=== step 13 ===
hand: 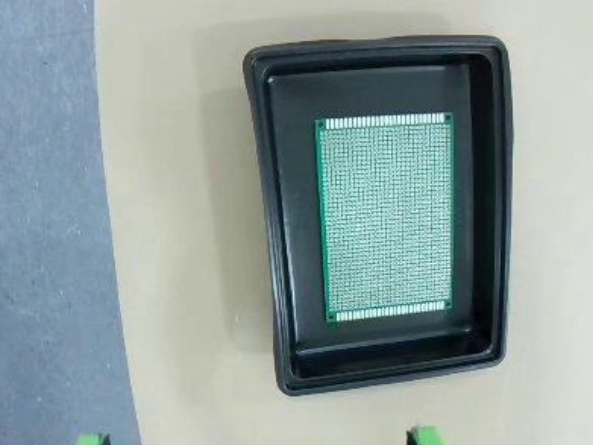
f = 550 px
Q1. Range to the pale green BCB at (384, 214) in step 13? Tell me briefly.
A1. Estimated at 311 mm.

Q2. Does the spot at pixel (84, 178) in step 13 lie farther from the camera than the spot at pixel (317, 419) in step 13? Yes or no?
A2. Yes

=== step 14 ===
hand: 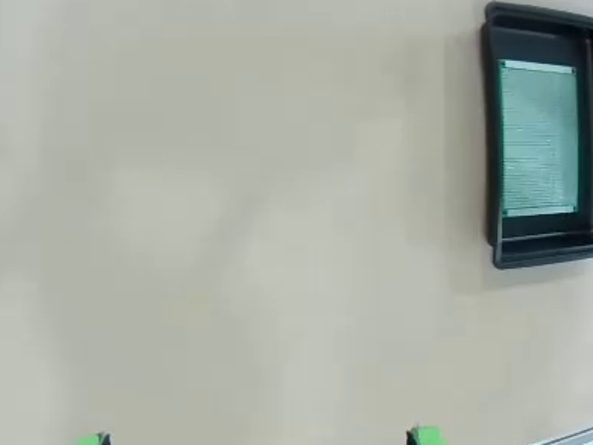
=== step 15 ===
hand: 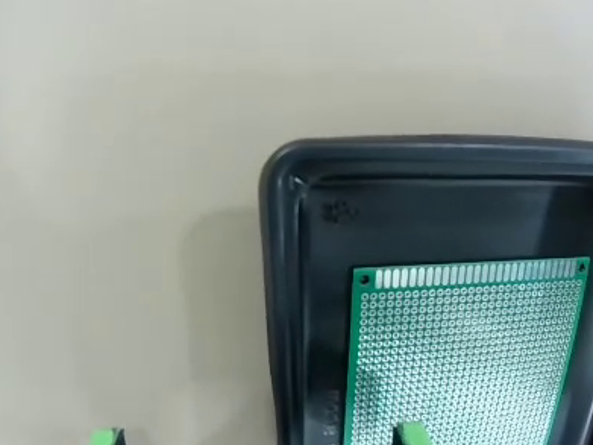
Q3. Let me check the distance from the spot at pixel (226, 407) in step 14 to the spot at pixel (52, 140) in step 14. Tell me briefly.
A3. I'd say 223 mm.

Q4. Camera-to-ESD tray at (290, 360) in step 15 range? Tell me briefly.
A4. About 116 mm from the camera.

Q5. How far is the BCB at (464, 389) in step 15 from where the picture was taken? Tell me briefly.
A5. It's about 165 mm away.

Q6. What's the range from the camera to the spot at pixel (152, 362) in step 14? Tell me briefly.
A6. 361 mm or so.

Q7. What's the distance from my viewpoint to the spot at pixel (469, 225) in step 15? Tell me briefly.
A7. Depth: 150 mm.

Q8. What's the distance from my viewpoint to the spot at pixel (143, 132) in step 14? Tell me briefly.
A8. It's about 337 mm away.

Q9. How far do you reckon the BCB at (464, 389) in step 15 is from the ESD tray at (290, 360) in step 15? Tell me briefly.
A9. Approximately 78 mm.

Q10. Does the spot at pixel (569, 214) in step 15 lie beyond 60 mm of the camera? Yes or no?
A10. Yes

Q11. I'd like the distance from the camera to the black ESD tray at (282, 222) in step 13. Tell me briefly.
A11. Estimated at 294 mm.

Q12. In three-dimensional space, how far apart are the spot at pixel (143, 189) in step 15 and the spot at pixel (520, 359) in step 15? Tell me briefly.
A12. The distance is about 128 mm.

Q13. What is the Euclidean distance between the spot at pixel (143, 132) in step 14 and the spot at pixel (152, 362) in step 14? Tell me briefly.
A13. The distance is about 156 mm.

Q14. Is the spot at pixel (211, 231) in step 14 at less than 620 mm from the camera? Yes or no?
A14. Yes

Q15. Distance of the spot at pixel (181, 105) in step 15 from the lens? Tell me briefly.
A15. Somewhere near 130 mm.

